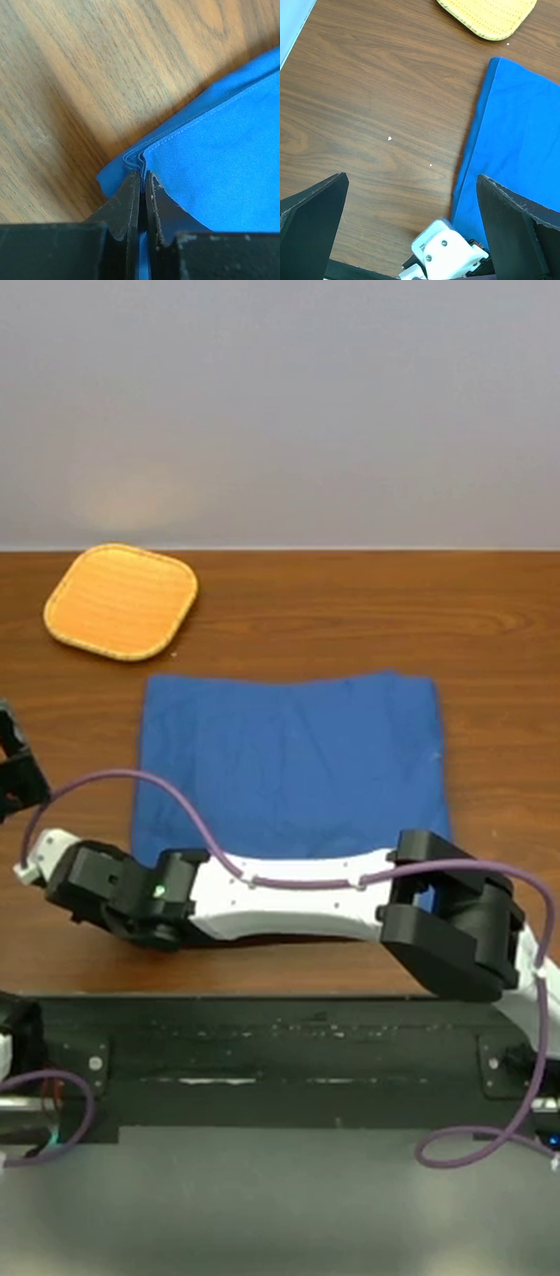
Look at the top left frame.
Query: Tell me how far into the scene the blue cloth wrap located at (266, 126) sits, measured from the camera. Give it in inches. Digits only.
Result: 6.3
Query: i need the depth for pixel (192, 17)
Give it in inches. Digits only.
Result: 6.4
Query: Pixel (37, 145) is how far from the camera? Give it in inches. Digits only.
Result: 6.4
